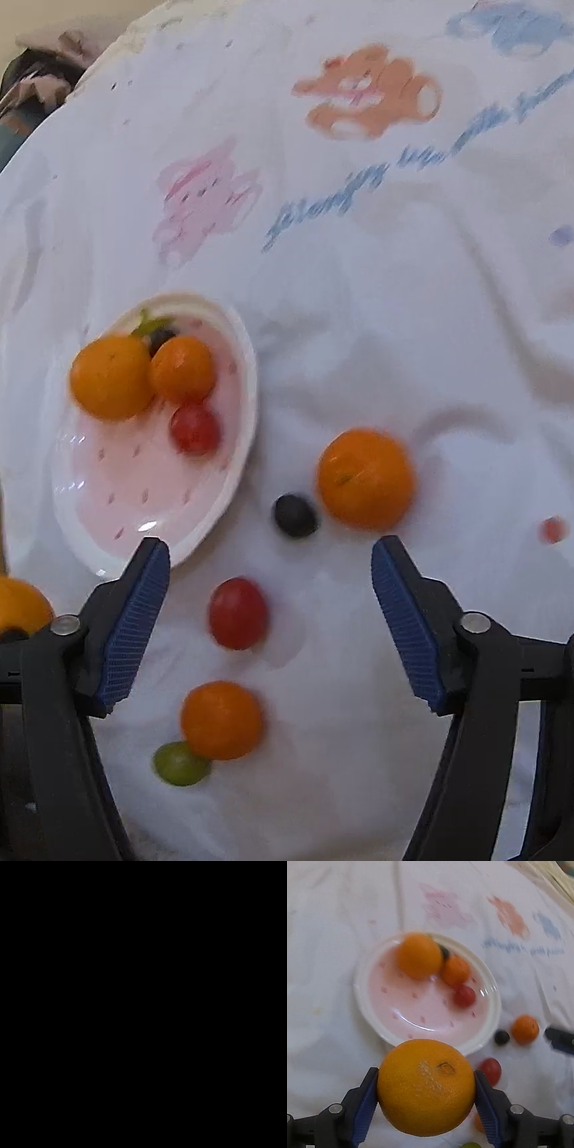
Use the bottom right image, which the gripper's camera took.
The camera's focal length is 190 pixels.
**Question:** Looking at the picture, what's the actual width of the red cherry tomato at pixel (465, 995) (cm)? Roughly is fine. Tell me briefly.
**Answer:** The real-world width of the red cherry tomato at pixel (465, 995) is close to 3 cm.

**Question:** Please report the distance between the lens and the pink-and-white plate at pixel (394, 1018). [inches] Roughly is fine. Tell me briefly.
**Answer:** The estimated depth of the pink-and-white plate at pixel (394, 1018) from the camera is 9 in.

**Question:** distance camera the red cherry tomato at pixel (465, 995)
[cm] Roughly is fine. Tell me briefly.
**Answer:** The distance between the lens and the red cherry tomato at pixel (465, 995) is 25 cm.

